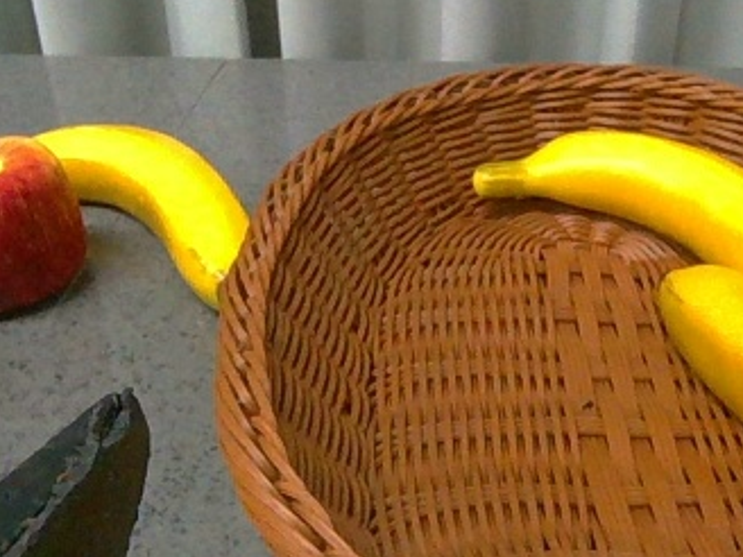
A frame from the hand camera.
If this photo were printed on thin paper and viewed from the front, which side would the yellow banana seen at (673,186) be on, left or right?
Answer: right
Suppose a sheet of paper hides the photo's left half. Would most of the yellow banana be hidden?
Answer: no
